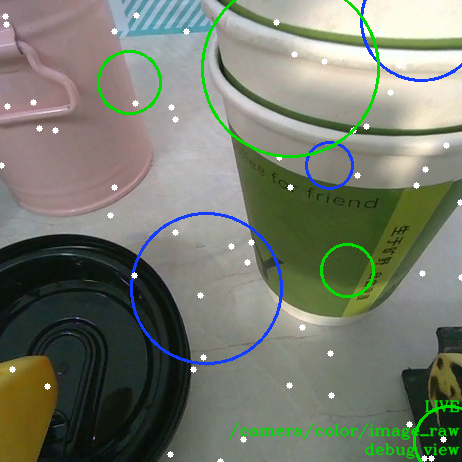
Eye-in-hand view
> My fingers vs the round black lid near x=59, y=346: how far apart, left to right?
6.6 cm left
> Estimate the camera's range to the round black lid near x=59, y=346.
13.7 cm
